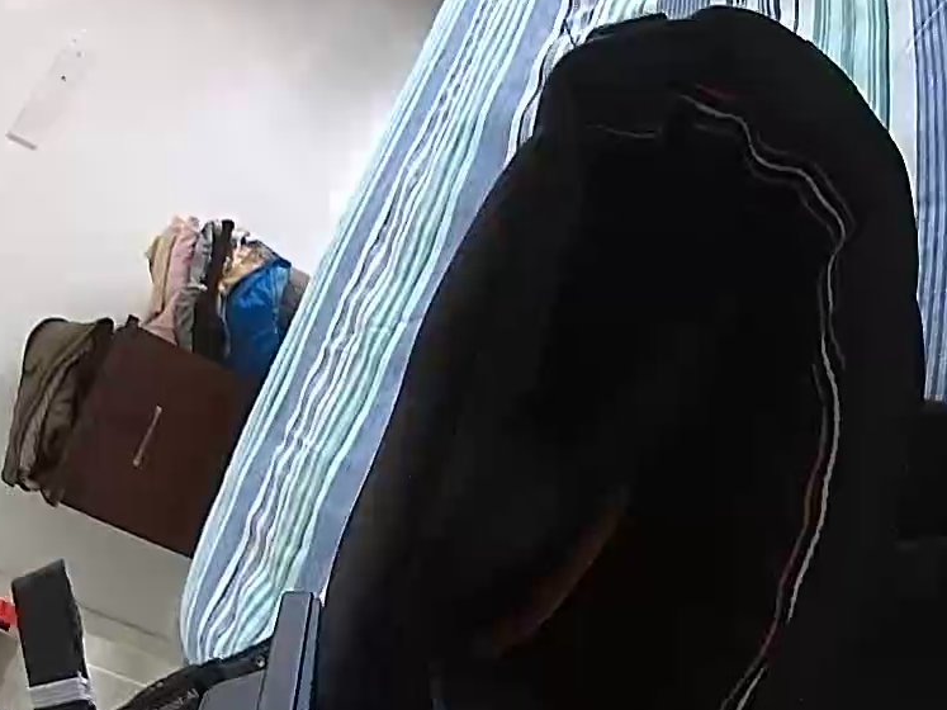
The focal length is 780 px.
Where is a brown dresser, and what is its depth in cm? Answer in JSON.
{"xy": [162, 415], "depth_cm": 157.3}
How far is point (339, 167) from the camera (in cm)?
228.9
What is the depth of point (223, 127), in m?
2.13
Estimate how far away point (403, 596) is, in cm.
9.9
